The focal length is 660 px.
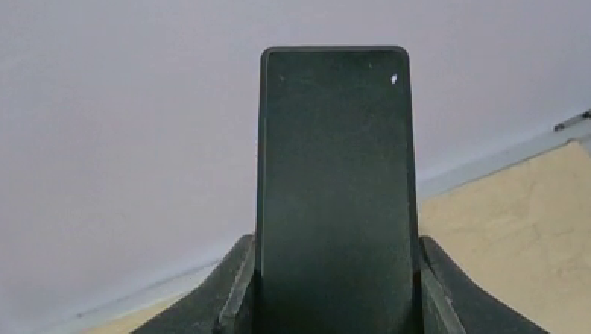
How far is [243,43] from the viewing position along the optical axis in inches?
21.80

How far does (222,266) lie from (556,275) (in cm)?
53.8

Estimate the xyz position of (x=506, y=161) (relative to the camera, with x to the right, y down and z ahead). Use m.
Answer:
(0.230, -0.006, 0.701)

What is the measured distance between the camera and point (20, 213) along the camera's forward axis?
630 millimetres

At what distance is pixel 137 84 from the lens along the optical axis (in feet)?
1.84

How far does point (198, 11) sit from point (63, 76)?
0.395ft

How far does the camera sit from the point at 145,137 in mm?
601

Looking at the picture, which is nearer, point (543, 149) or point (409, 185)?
point (409, 185)

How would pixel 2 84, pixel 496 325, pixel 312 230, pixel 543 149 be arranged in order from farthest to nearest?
1. pixel 543 149
2. pixel 2 84
3. pixel 312 230
4. pixel 496 325

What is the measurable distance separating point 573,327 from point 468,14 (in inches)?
11.38

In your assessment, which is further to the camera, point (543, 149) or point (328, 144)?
point (543, 149)

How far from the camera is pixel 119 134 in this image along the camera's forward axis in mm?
592

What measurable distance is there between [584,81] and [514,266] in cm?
22.2

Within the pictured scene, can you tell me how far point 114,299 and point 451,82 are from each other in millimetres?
425

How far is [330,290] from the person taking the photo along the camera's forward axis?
0.12 metres

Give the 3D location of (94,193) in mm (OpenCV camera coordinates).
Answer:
(-185, 24, 634)

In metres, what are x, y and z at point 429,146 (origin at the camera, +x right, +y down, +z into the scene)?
(0.143, -0.022, 0.693)

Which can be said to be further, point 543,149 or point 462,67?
point 543,149

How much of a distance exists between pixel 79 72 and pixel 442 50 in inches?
12.58

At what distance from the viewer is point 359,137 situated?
0.12 meters

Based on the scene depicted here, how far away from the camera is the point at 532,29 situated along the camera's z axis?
61.4 centimetres

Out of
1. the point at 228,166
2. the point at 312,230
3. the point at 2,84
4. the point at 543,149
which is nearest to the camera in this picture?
the point at 312,230

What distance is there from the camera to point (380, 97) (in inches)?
4.93
